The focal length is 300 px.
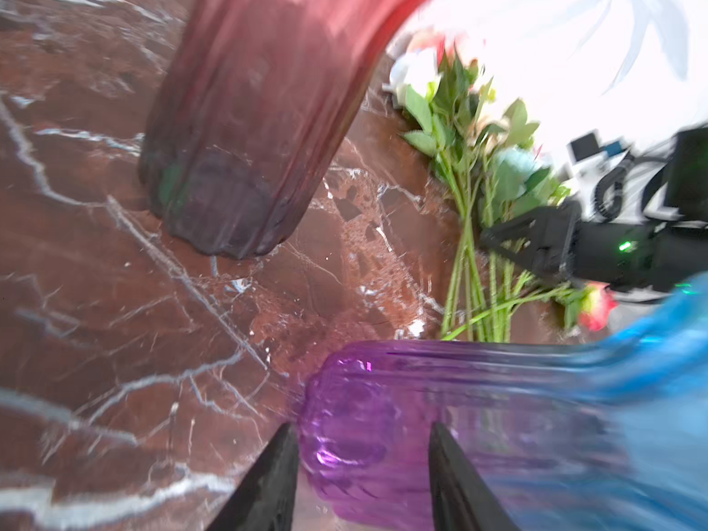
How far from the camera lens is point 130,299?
0.183 m

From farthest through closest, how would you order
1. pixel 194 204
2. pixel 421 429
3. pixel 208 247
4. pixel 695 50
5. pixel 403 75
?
pixel 695 50, pixel 403 75, pixel 208 247, pixel 194 204, pixel 421 429

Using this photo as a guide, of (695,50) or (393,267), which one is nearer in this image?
(393,267)

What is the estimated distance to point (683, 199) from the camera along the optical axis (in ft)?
0.741

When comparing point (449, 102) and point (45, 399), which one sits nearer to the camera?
point (45, 399)

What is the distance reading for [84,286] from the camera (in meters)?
0.173

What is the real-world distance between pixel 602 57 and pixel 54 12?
687mm

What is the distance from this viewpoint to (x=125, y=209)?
7.70 inches

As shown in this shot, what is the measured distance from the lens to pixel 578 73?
51.0 centimetres

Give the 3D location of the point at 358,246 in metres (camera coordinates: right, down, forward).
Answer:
(0.005, -0.017, 0.295)

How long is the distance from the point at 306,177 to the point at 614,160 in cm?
31.7

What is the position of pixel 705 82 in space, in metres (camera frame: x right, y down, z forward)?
(0.619, -0.302, 0.518)

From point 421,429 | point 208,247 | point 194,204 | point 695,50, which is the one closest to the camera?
point 421,429

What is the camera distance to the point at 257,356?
21.3 cm

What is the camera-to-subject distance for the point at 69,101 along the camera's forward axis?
0.197m

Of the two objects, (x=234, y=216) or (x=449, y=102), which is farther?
(x=449, y=102)

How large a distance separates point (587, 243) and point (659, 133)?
1.950 feet

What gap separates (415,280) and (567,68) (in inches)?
18.71

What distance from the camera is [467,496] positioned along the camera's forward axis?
0.207 feet

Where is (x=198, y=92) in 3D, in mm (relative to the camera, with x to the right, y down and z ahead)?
(-65, -68, 129)

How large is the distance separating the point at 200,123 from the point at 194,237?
7.7 cm

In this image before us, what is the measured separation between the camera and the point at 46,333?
15.9 cm
